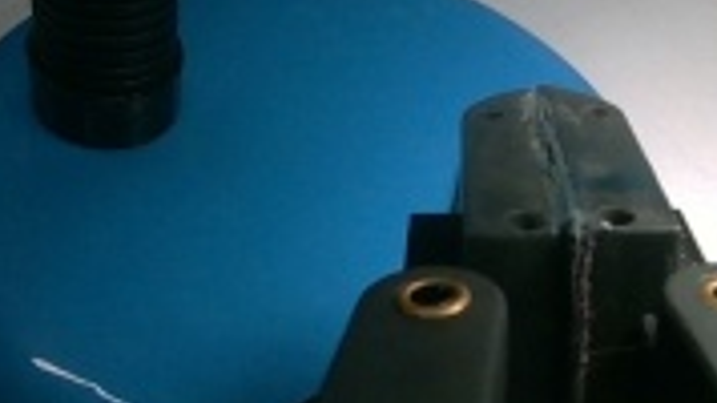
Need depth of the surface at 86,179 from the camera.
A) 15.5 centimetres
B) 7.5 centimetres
A) 15.5 centimetres
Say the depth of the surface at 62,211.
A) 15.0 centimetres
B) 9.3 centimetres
A) 15.0 centimetres
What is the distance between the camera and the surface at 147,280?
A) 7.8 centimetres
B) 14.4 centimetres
B) 14.4 centimetres
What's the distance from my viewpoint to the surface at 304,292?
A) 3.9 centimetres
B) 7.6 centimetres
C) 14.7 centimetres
C) 14.7 centimetres
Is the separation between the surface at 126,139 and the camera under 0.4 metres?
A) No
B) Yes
B) Yes
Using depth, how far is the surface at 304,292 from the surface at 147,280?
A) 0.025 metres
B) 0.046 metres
A) 0.025 metres
